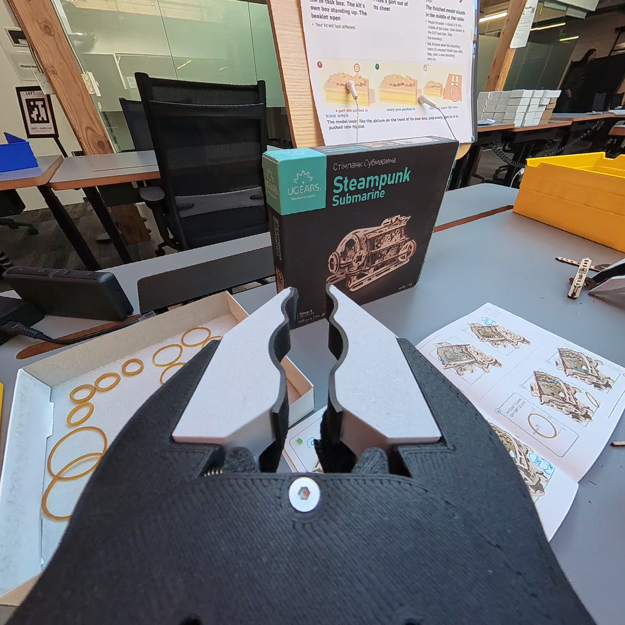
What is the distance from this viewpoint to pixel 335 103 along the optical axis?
332 millimetres

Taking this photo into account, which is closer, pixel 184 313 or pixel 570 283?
pixel 184 313

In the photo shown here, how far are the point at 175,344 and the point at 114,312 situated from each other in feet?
0.31

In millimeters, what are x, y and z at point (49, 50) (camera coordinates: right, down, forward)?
(-1575, -1571, 1573)

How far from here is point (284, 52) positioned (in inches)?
11.71

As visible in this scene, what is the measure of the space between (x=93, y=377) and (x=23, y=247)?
324.2cm

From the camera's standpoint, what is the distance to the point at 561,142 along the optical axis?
3.40 meters

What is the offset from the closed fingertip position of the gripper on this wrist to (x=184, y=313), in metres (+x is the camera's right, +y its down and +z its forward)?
(-0.140, 0.016, 0.136)

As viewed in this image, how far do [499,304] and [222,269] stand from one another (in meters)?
0.39

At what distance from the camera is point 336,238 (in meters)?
0.25

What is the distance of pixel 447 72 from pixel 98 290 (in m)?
0.56

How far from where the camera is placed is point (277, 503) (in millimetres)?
49

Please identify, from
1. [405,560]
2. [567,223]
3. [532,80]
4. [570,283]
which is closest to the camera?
[405,560]

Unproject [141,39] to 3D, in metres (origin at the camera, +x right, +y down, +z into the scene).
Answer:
(-1.769, -2.827, 2.716)

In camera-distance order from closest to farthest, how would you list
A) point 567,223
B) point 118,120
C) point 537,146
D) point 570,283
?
point 570,283, point 567,223, point 118,120, point 537,146

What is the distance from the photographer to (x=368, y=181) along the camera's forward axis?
0.23m

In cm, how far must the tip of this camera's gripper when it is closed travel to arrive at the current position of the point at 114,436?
19.9

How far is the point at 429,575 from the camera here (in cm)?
4.1

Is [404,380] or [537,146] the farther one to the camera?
[537,146]

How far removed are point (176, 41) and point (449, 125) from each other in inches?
155.75

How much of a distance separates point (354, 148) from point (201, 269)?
0.29m

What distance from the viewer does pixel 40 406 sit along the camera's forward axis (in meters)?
0.22

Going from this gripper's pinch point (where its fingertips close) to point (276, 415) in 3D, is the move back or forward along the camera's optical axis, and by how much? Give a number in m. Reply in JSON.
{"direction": "back", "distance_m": 0.082}

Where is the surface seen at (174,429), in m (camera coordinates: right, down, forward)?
(-0.035, 0.029, 0.066)

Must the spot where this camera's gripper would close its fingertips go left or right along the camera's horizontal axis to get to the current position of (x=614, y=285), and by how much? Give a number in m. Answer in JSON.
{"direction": "right", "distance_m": 0.369}

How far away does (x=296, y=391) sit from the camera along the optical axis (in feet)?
0.76

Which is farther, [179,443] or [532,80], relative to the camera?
[532,80]
